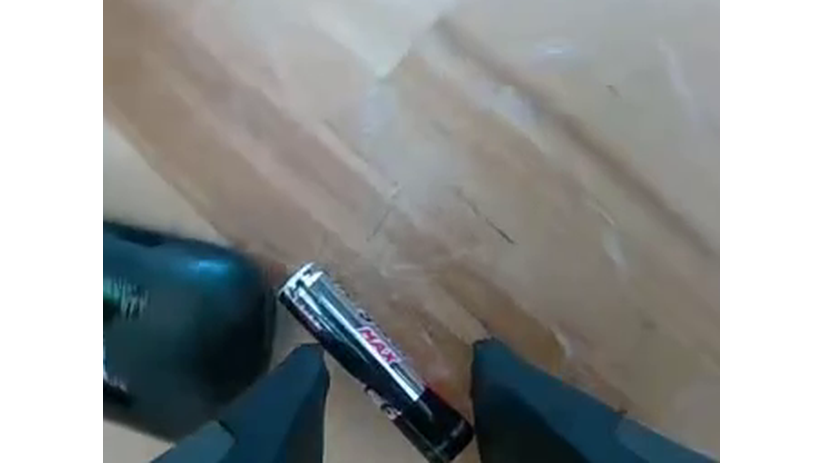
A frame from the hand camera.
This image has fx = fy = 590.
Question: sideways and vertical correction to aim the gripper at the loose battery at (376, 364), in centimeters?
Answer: Correction is 0.6 centimeters to the left and 1.0 centimeters up.

